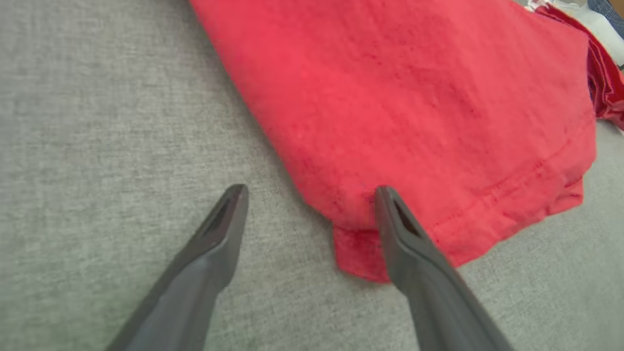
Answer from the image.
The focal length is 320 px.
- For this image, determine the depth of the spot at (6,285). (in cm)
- 7.1 cm
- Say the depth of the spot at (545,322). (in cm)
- 15.7 cm
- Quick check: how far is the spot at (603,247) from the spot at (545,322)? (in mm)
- 108 mm
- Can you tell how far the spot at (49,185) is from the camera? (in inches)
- 3.3 in
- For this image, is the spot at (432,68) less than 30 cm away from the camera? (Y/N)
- Y
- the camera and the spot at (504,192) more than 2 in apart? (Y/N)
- Y
